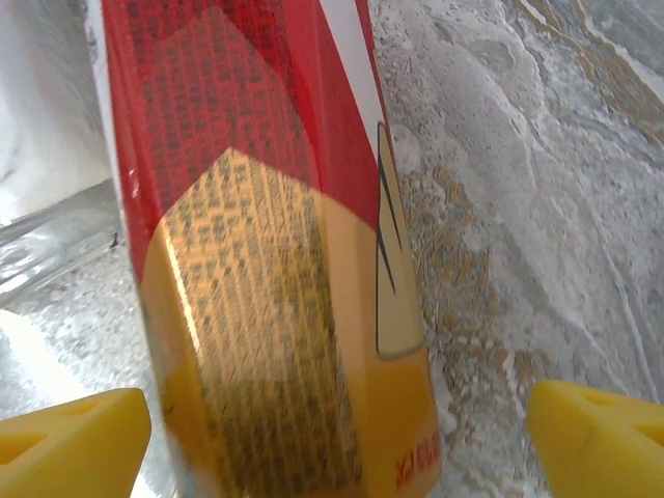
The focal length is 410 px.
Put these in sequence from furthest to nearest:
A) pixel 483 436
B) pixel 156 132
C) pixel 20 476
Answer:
pixel 483 436, pixel 156 132, pixel 20 476

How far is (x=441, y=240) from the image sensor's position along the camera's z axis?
0.459ft

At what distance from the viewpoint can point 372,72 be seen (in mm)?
93

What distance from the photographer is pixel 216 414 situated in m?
0.075

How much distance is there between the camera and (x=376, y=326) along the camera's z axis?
0.261 ft

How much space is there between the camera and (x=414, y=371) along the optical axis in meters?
0.086

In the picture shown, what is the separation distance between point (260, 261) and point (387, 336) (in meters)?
0.029

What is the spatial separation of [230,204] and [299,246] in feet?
0.050

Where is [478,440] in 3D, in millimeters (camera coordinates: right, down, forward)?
(49, 64, 135)

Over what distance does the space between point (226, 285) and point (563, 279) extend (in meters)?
0.116

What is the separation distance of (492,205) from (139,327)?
0.427 feet

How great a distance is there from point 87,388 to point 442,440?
124mm

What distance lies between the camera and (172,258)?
78 mm

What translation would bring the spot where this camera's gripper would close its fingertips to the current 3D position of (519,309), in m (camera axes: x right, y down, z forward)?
(0.062, -0.015, 0.044)

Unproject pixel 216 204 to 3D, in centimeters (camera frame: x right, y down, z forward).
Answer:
(-2.2, -0.8, 7.7)

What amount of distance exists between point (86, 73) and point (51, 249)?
6.4cm

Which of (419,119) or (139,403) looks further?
(419,119)

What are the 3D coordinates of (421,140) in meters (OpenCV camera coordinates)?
(0.031, -0.038, 0.142)

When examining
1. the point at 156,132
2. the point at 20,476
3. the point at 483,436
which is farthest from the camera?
the point at 483,436

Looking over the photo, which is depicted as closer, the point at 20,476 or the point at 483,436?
the point at 20,476

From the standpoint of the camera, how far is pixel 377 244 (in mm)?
82

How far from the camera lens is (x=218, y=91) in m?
0.078

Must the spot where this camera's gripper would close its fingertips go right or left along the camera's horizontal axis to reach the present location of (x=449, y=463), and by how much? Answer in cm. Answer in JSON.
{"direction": "right", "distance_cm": 3.8}

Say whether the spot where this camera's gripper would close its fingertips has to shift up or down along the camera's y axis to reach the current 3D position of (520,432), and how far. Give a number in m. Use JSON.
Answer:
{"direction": "down", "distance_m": 0.026}

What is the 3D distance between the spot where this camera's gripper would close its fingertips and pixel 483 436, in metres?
0.070

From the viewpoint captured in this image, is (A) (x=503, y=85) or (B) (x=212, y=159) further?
(A) (x=503, y=85)

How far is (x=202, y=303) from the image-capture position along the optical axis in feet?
0.253
